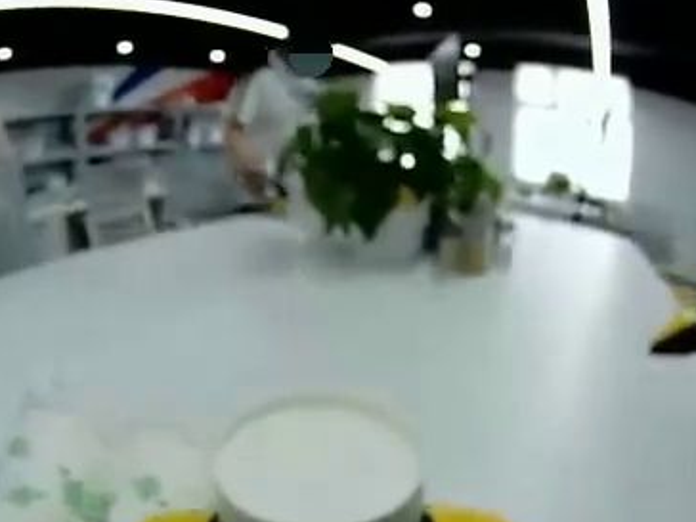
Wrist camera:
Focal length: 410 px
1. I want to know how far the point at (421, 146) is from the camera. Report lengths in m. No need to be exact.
0.62 m
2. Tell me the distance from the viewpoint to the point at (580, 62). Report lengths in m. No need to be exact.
4.28 m
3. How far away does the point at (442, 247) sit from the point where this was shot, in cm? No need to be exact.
72 cm
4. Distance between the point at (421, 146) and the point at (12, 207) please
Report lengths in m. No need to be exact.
0.85 m
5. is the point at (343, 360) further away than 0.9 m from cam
no
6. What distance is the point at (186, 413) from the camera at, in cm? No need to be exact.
27 cm
